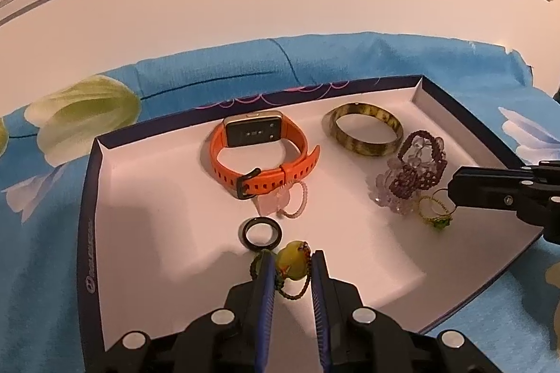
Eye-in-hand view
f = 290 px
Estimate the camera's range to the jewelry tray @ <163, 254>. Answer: Around 15.1 cm.
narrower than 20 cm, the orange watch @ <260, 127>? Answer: yes
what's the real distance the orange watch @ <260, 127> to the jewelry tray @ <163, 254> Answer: Roughly 10.9 cm in a straight line.
